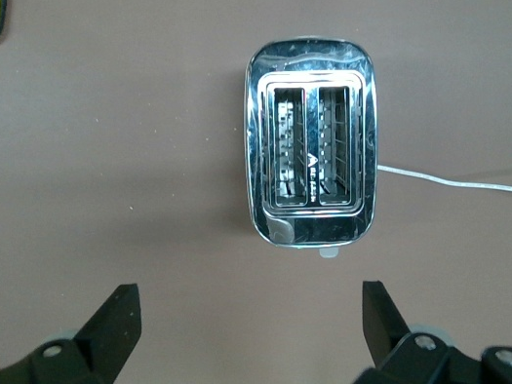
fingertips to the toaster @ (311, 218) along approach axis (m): 0.283
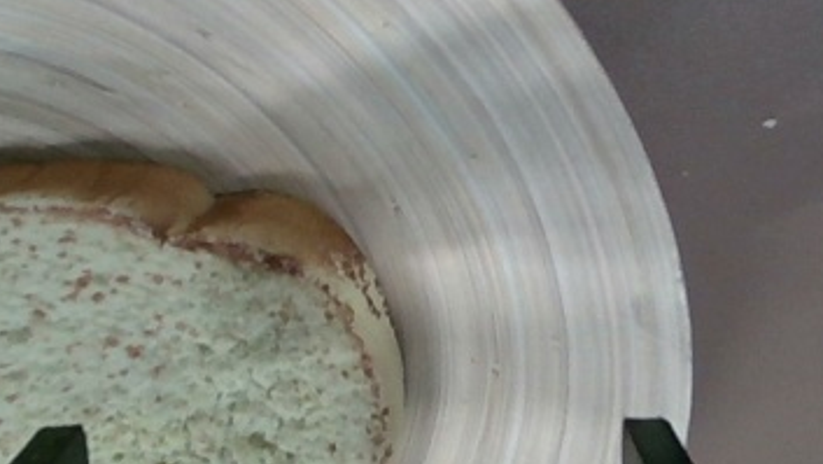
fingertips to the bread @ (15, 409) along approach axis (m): 0.023
